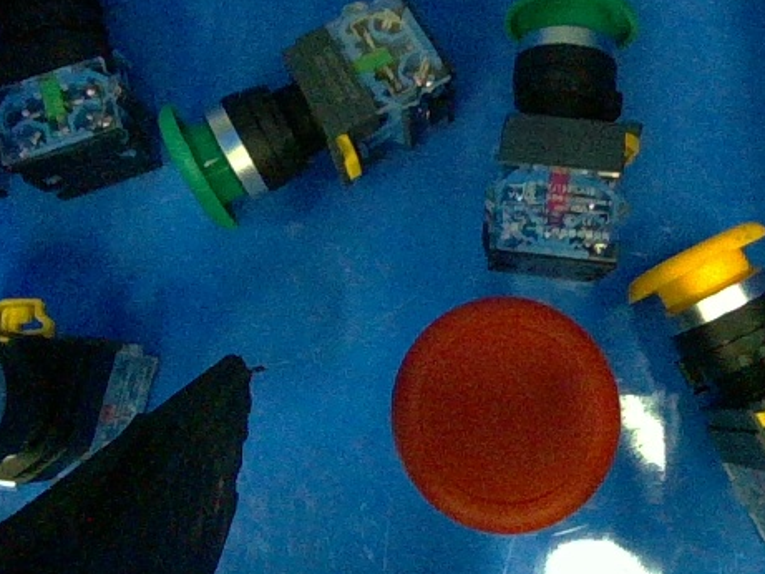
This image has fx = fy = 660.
Q1. How far should you strafe to line up with the yellow button at x=702, y=274? Answer in m. Tell me briefly.
A1. Probably 0.052 metres to the right.

Q2. depth of the yellow button at x=702, y=274
Answer in m. Tell me briefly.
A2. 0.161 metres, roughly.

Q3. how much distance between gripper fingers and the red button at x=503, y=412
Answer in m. Tell me briefly.
A3. 0.012 metres.

